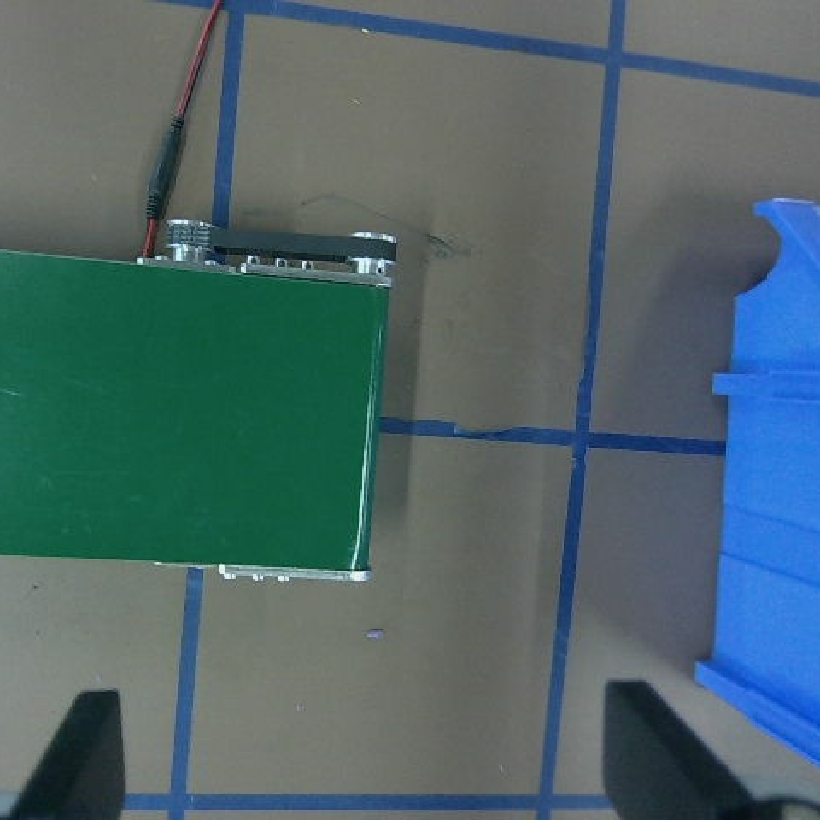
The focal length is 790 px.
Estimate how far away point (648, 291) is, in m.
0.50
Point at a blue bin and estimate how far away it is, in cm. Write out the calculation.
Location: (774, 665)
Edges: (768, 202), (768, 732)
Span in pixels = 732 - 202 = 530 px
Physical span ≈ 30.9 cm
Depth = focal length · physical span / span in pixels = 790 · 30.9 / 530 = 46.1 cm
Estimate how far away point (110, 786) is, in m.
0.14
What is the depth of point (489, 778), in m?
0.51
